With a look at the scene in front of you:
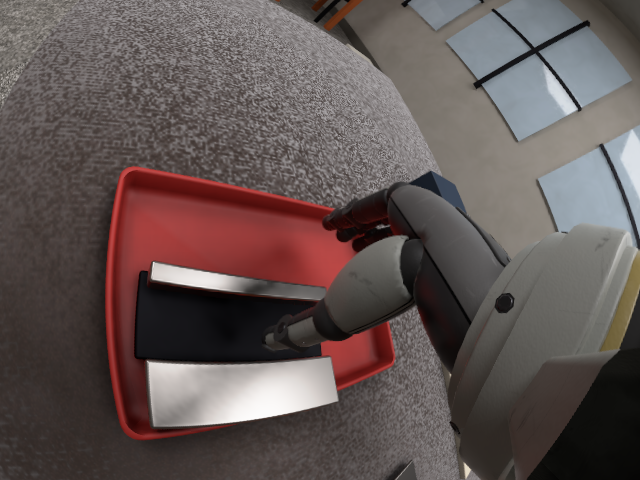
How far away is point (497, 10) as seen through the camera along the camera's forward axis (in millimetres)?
2082

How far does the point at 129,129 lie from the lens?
150 millimetres

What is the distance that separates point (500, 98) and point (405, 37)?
1.994 m

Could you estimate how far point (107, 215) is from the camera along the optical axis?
12.6cm

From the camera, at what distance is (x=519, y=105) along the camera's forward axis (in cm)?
223.6

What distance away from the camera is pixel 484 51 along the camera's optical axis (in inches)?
94.83

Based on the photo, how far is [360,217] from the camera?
0.141 meters

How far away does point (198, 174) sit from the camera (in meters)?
0.182

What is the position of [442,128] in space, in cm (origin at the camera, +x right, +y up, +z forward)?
(165.6, 150.8, 307.0)

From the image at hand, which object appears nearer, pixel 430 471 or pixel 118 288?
pixel 118 288

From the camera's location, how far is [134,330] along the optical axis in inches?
4.31

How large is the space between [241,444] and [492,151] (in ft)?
11.520

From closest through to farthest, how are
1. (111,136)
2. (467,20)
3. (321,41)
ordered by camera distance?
(111,136) → (321,41) → (467,20)

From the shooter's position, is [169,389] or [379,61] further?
[379,61]

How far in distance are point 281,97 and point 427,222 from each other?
286 millimetres

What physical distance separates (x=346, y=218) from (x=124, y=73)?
0.766 ft

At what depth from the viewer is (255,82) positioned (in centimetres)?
26.9

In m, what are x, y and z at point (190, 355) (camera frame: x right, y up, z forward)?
(-0.072, -0.064, 0.124)

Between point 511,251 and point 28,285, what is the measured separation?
341.8 centimetres

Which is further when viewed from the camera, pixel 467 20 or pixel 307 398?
pixel 467 20

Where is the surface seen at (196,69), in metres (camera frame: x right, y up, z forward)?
(-0.129, 0.179, 0.214)

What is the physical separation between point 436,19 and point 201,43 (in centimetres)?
456.1

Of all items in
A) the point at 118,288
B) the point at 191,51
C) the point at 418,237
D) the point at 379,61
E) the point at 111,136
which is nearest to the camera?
the point at 418,237
